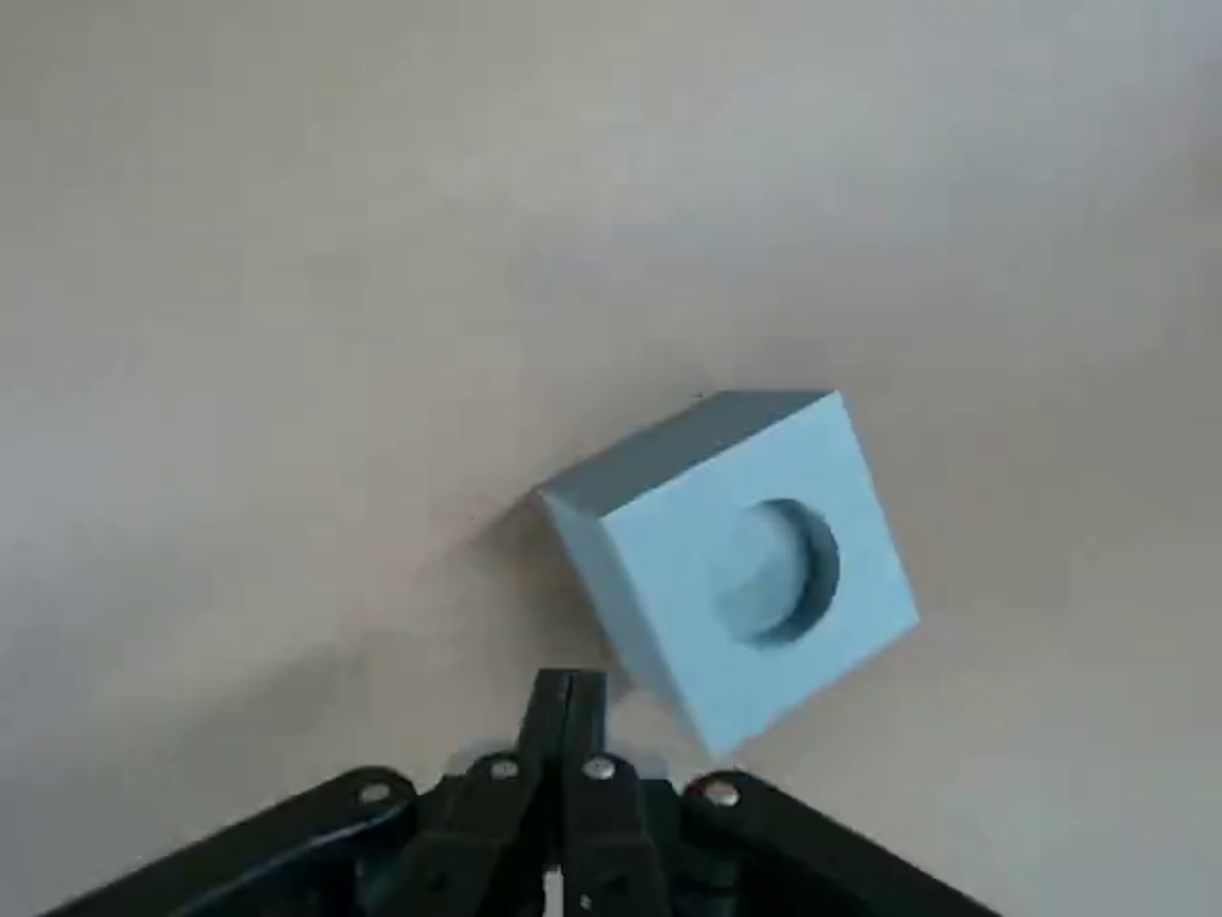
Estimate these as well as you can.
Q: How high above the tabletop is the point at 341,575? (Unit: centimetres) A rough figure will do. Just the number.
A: 0
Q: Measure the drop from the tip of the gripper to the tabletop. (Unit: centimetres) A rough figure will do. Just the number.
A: 15
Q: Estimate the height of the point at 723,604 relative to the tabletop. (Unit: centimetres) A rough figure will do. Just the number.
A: 7
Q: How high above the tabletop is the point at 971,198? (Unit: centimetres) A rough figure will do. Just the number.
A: 0
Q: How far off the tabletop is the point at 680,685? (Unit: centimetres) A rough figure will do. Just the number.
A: 8
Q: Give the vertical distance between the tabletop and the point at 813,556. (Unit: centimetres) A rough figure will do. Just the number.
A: 7
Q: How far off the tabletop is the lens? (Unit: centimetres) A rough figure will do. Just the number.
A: 29
